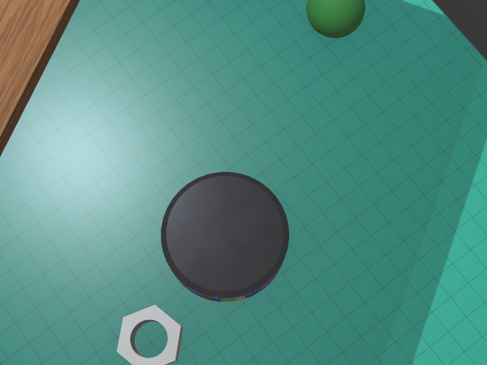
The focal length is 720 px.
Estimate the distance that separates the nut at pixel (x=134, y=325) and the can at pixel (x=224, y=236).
roughly 8.3 cm
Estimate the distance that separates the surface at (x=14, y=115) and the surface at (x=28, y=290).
roughly 12.6 cm
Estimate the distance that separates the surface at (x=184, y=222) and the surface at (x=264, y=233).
roughly 5.3 cm
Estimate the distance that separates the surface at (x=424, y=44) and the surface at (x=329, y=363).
roughly 24.8 cm
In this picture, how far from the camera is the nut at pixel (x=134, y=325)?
roughly 46.9 cm
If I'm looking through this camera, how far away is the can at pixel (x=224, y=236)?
roughly 47.0 cm
